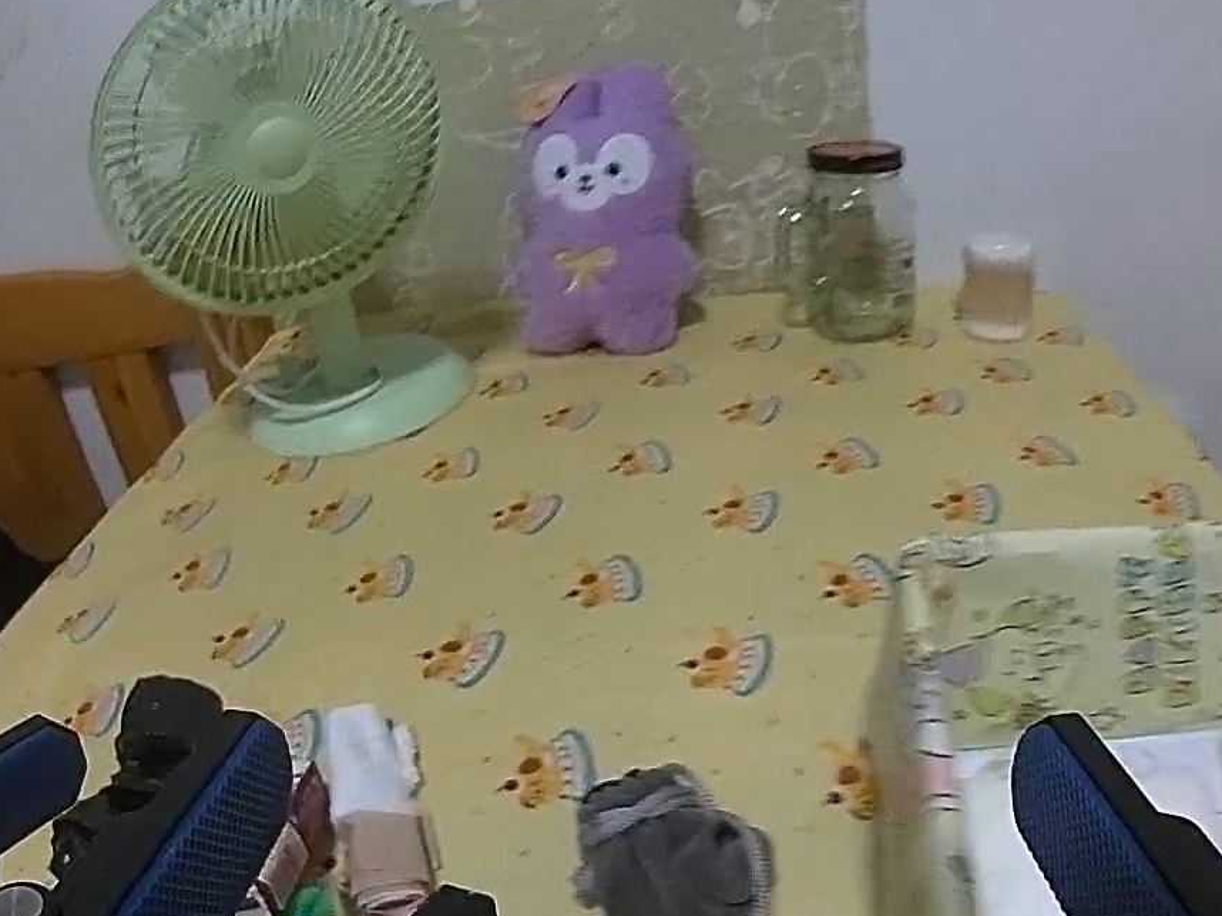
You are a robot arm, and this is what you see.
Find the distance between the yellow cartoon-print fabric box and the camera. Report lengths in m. I'd estimate 0.251 m.
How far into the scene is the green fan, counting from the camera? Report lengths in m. It's 0.423 m away.
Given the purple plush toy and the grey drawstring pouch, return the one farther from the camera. The more distant is the purple plush toy.
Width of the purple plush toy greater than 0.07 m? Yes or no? yes
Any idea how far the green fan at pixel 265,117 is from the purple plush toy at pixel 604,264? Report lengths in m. That's roughly 0.278 m.
